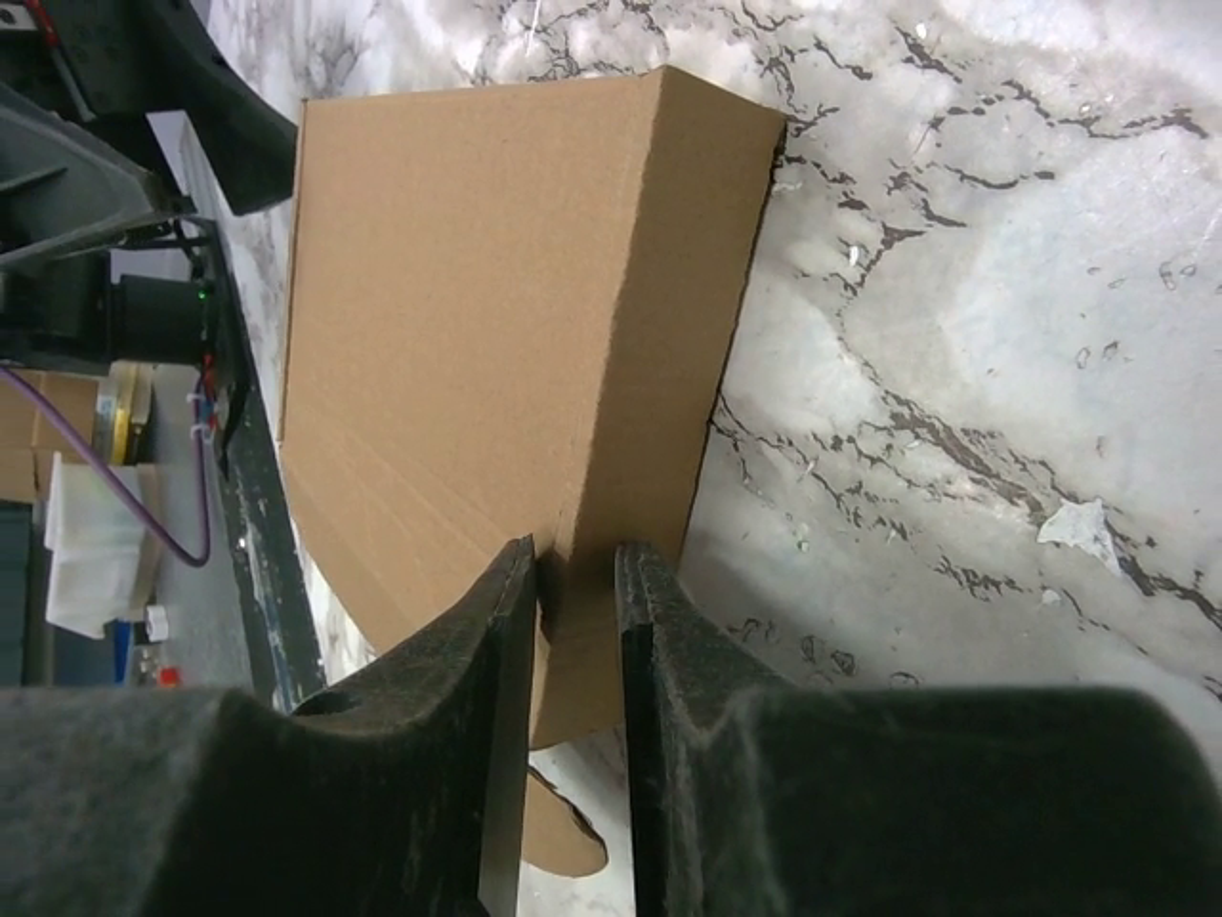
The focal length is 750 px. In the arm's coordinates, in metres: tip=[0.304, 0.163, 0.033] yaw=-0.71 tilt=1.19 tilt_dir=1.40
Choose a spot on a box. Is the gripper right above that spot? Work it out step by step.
Box: pixel (520, 272)
Spot straight below the gripper: (580, 554)
Gap right in the picture ≈ -0.010 m
Gap up in the picture ≈ 0.057 m
Picture right, in the arm's axes = (cos(yaw), sin(yaw)) = (cos(-0.71), sin(-0.71)) = (0.758, -0.652)
Picture up, in the arm's axes = (-sin(yaw), cos(yaw)) = (0.652, 0.758)
Move = gap right × picture right + gap up × picture up = -0.010 × (0.758, -0.652) + 0.057 × (0.652, 0.758) = (0.030, 0.050) m
Goal = tip + move = (0.304, 0.163) + (0.030, 0.050) = (0.334, 0.213) m
Length of the move = √(0.030² + 0.050²) = 0.058 m
Lined up (within 0.02 m)? 0.058 ≥ 0.02, so no
